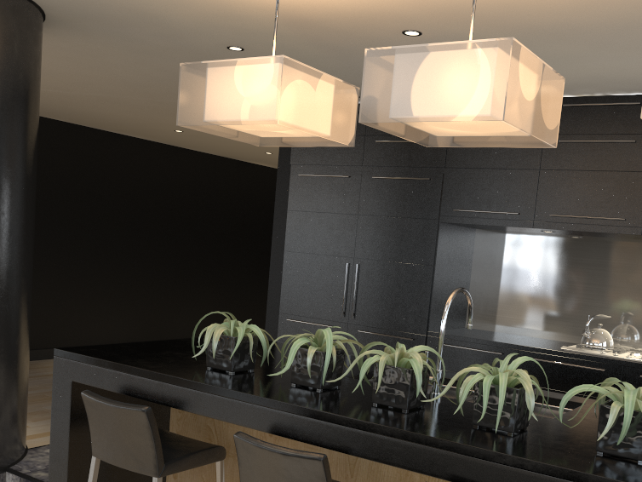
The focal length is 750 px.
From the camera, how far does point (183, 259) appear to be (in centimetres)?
1049

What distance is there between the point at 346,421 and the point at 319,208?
157 inches

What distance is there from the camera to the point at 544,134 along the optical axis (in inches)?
108

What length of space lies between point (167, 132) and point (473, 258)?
436 cm

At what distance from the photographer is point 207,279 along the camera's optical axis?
35.8ft

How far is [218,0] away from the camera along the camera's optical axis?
3854 mm

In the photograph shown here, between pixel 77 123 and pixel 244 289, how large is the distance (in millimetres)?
3746

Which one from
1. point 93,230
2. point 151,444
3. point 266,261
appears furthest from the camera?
point 266,261

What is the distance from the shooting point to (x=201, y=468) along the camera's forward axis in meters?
3.46

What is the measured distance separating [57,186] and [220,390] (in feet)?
22.3

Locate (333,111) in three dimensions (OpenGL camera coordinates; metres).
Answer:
(0.05, 0.53, -3.23)

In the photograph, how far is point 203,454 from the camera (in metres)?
2.95

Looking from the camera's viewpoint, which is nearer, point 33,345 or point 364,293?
point 364,293

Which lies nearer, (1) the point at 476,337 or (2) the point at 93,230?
(1) the point at 476,337

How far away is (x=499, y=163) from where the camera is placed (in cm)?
538

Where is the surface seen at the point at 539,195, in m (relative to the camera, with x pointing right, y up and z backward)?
(1.50, 0.31, -5.20)

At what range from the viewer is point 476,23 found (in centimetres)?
380

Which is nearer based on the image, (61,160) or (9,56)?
(9,56)

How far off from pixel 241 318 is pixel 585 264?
268 inches

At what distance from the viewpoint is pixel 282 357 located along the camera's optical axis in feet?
9.40

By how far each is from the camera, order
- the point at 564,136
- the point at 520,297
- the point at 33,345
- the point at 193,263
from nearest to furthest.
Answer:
the point at 564,136
the point at 520,297
the point at 33,345
the point at 193,263

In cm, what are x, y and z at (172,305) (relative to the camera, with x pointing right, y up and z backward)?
(-204, -89, -1037)

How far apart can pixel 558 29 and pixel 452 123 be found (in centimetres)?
136
